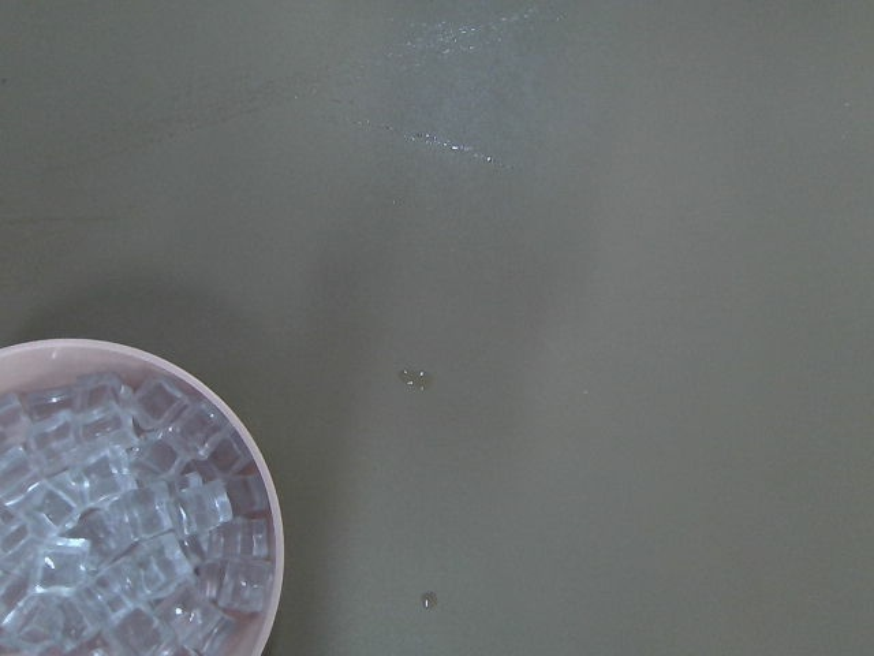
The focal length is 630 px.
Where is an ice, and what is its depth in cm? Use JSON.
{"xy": [205, 506], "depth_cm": 32.6}
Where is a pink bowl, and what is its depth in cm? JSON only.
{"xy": [34, 365], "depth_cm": 31.0}
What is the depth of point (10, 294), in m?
0.385
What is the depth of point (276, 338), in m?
0.395
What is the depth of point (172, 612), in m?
0.318
